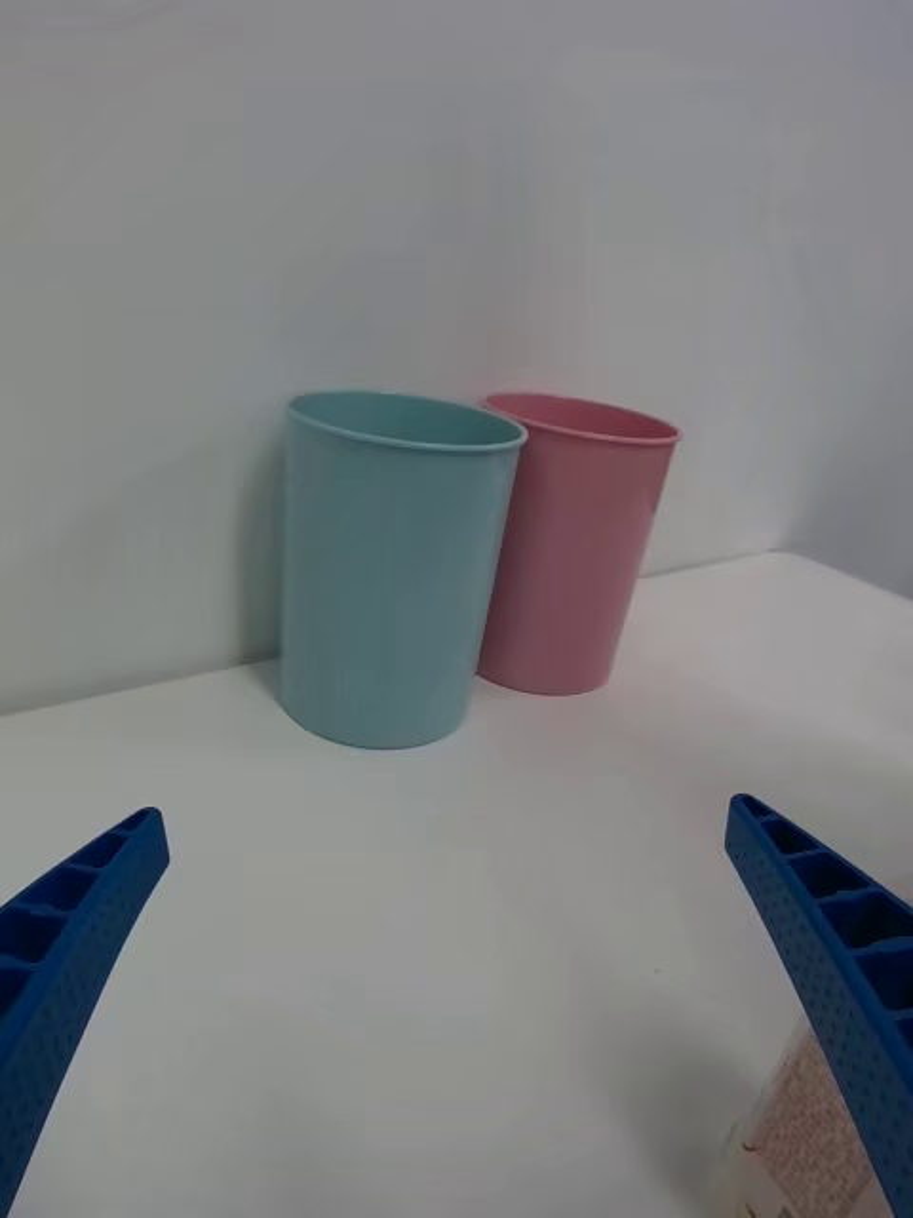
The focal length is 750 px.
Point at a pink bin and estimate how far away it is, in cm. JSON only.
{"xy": [584, 501], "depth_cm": 55.9}
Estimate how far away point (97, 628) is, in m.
0.531
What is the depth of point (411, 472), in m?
0.443
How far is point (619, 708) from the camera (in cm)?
63.2
